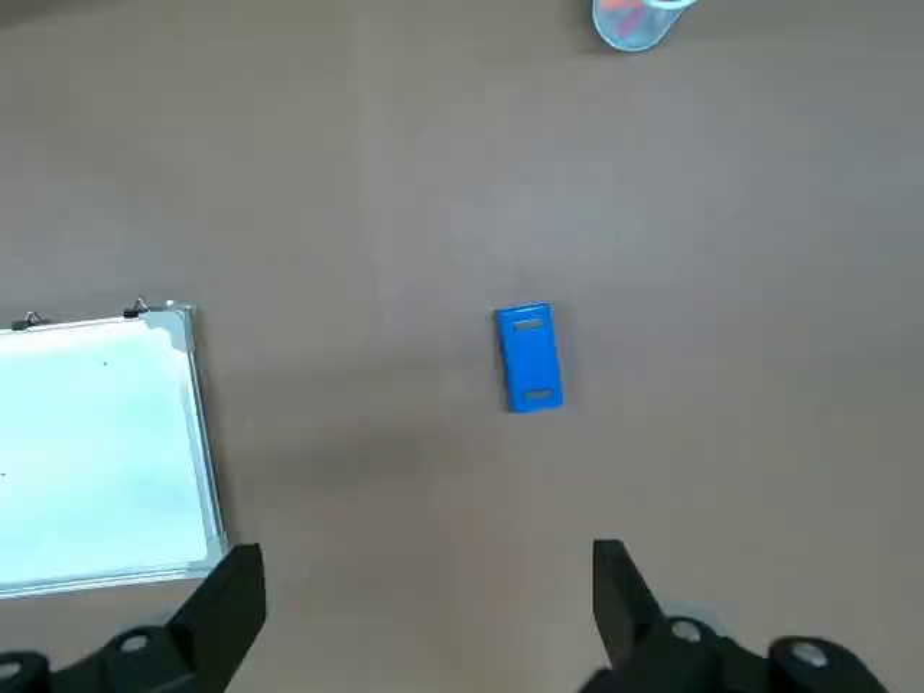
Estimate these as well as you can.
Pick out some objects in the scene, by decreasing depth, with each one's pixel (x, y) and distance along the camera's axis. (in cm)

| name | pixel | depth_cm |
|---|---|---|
| whiteboard | [107, 475] | 60.6 |
| blue plastic box | [526, 332] | 56.6 |

